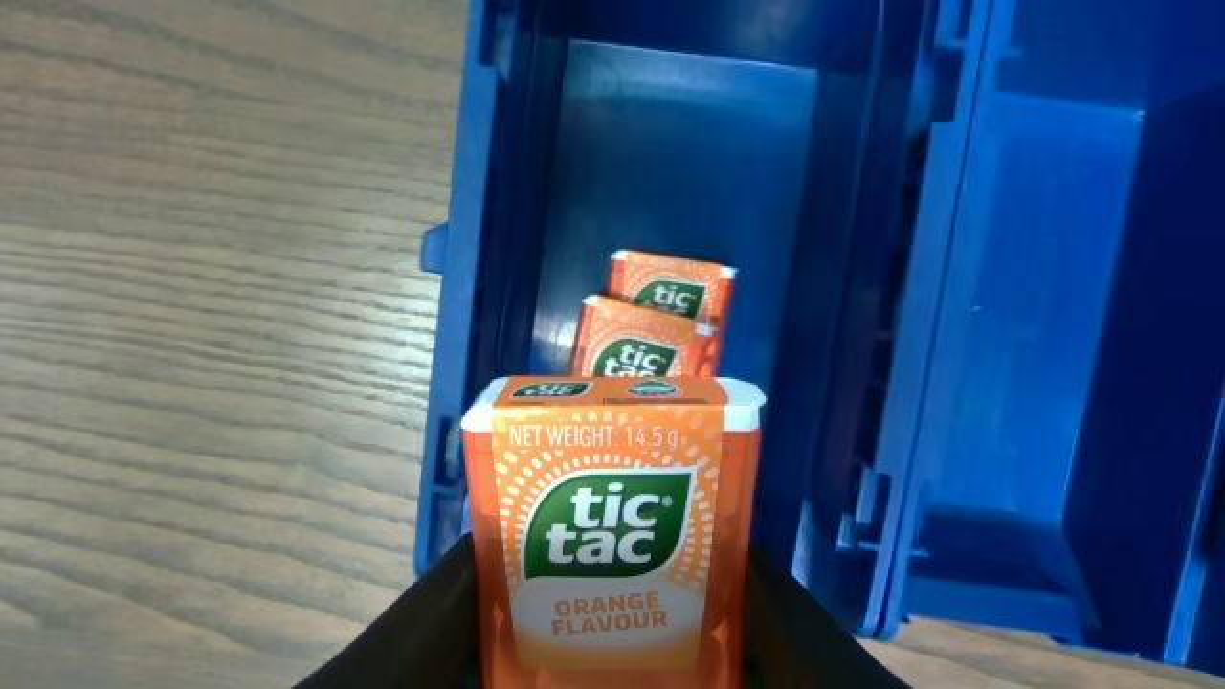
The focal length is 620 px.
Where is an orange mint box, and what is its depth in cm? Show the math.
Position in the image: (609, 458)
Edges: (473, 533), (749, 533)
Size in the image = 749 - 473 = 276 px
Real size: about 3.6 cm
Depth = focal length * real size / size in the image = 620 * 3.6 / 276 = 8.1 cm
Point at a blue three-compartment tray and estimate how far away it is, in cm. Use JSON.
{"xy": [942, 161], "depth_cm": 11.7}
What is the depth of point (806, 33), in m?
0.175
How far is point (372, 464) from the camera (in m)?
0.214
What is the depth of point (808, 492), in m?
0.158
